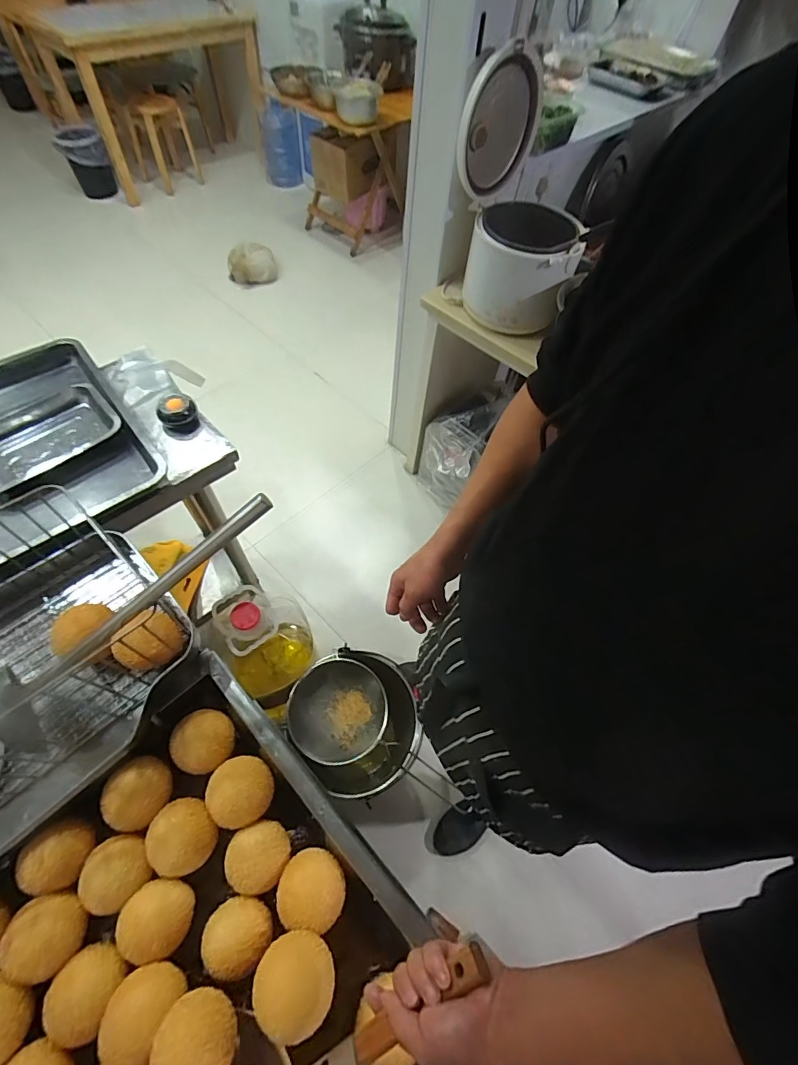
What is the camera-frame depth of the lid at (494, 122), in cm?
97.3
